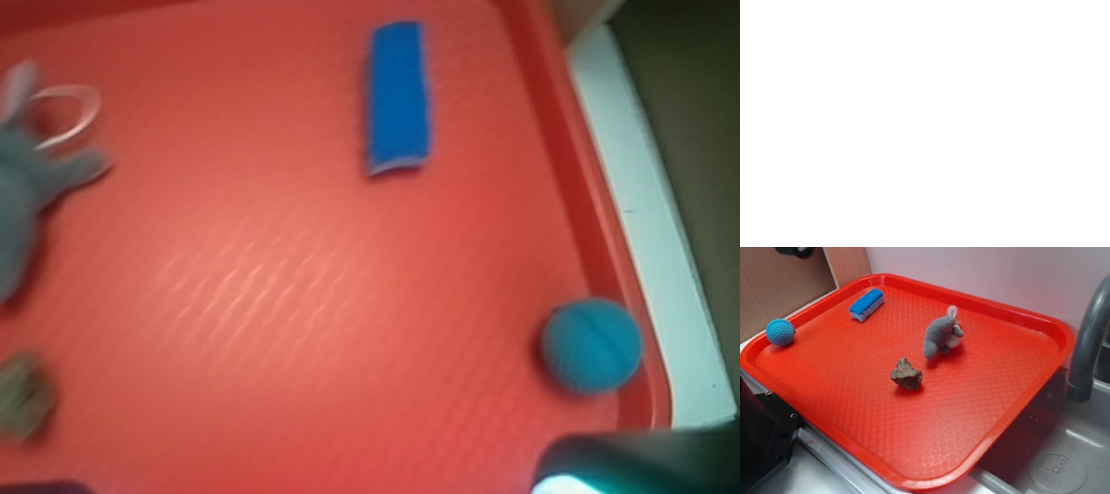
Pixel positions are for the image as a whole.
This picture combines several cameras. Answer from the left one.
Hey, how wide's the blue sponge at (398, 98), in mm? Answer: Roughly 27 mm
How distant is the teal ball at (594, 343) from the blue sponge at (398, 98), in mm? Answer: Roughly 137 mm
